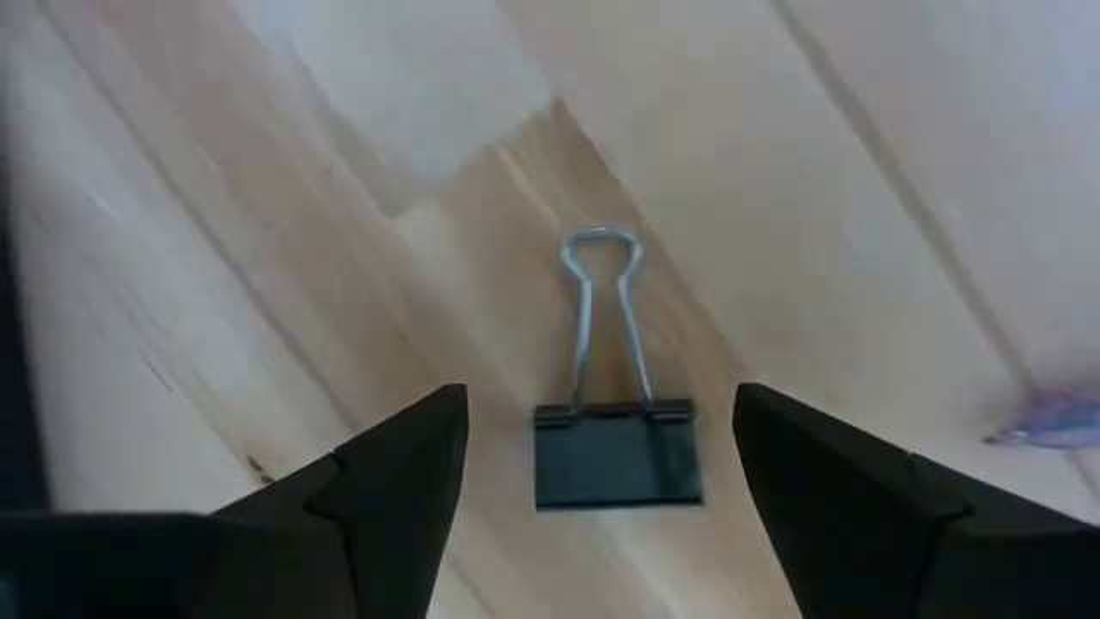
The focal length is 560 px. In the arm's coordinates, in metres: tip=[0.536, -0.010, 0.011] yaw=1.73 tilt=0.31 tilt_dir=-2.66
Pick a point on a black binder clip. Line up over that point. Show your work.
Black binder clip: at (617, 454)
Spot straight below the gripper: (605, 406)
Offset right in the picture ≈ 0.003 m
Offset up in the picture ≈ -0.010 m
Picture right, in the arm's axes = (cos(yaw), sin(yaw)) = (cos(1.73), sin(1.73)) = (-0.159, 0.987)
Picture up, in the arm's axes = (-sin(yaw), cos(yaw)) = (-0.987, -0.159)
Move = offset right × picture right + offset up × picture up = 0.003 × (-0.159, 0.987) + (-0.010) × (-0.987, -0.159) = (0.009, 0.005) m
Goal = tip + move = (0.536, -0.010) + (0.009, 0.005) = (0.545, -0.005) m
Length of the move = √(0.009² + 0.005²) = 0.010 m
Lined up already (within 0.02 m)? 0.010 < 0.02, so yes
